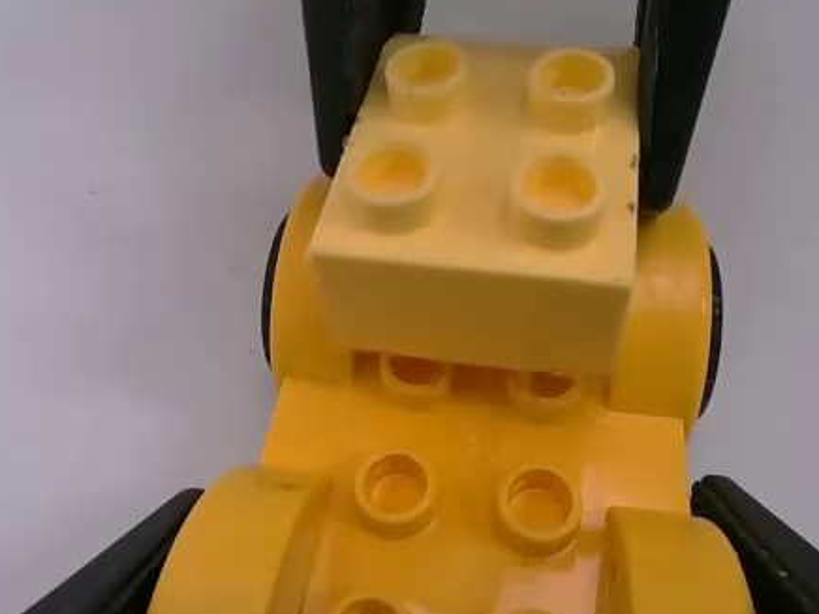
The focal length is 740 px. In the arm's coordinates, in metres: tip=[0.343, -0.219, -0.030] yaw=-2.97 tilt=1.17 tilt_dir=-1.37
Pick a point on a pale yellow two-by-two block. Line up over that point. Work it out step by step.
Pale yellow two-by-two block: pixel (472, 280)
Where the gripper would land: (450, 524)
Error right in the image ≈ 0.005 m
Error up in the image ≈ 0.010 m
Image right, in the arm's axes = (cos(yaw), sin(yaw)) = (cos(-2.97), sin(-2.97)) = (-0.985, -0.171)
Image up, in the arm's axes = (-sin(yaw), cos(yaw)) = (0.171, -0.985)
Move = error right * image right + error up * image up = 0.005 * (-0.985, -0.171) + 0.010 * (0.171, -0.985) = (-0.003, -0.011) m
Goal = tip + move = (0.343, -0.219) + (-0.003, -0.011) = (0.340, -0.230) m
Length of the move = sqrt((-0.003)^2 + (-0.011)^2) = 0.011 m
Lined up before the move (within 0.02 m)? 0.011 < 0.02, so yes
